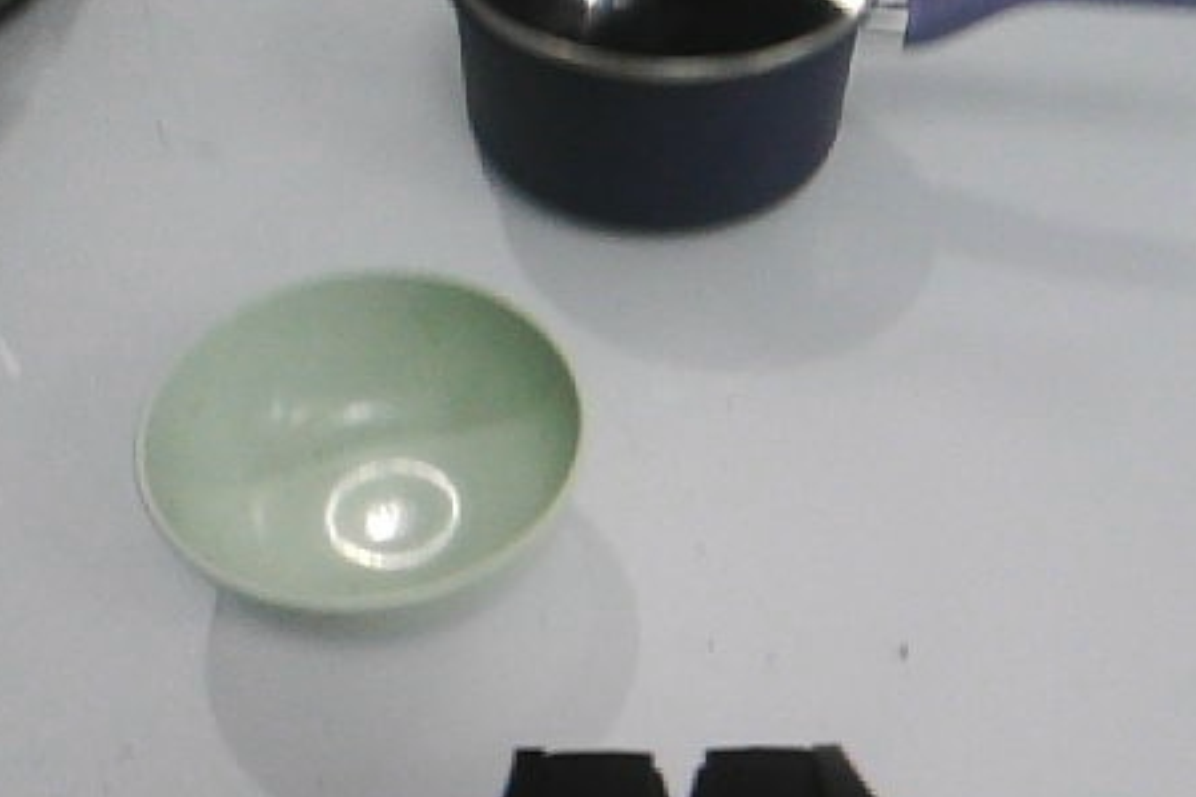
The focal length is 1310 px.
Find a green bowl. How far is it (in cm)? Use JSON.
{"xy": [363, 443], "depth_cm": 47.3}
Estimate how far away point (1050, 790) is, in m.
0.406
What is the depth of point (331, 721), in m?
0.409
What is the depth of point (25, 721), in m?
0.404
